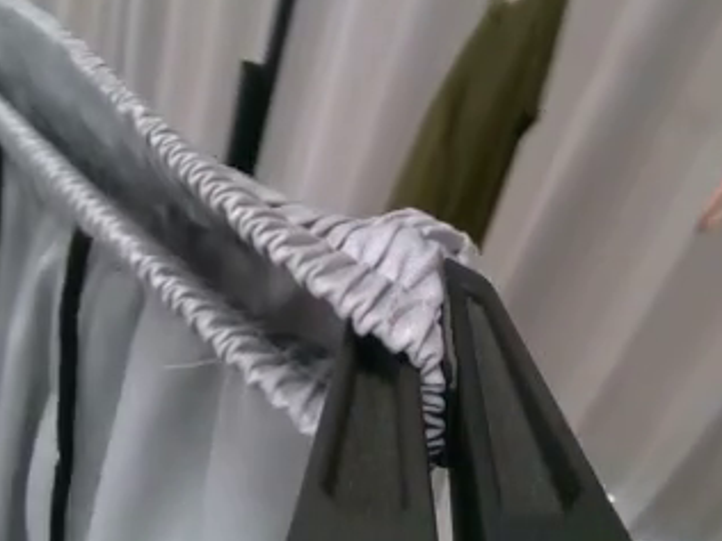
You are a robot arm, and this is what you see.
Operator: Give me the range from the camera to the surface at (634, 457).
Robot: It's roughly 141 cm from the lens.
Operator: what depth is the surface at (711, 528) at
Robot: Close to 133 cm.
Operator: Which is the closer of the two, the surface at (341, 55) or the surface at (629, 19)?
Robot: The closer one is the surface at (629, 19).
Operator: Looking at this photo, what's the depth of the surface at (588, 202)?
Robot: Roughly 134 cm from the viewpoint.
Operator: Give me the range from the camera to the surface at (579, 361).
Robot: Looks like 144 cm.
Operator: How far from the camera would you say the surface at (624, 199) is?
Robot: 130 cm or so.
